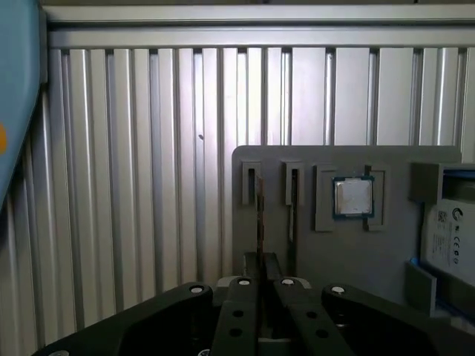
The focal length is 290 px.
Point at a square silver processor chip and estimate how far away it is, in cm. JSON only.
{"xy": [353, 192], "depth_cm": 25.1}
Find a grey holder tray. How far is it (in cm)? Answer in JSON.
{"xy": [364, 254], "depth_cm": 26.8}
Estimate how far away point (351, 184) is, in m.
0.250
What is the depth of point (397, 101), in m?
0.263
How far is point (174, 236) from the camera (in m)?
0.276
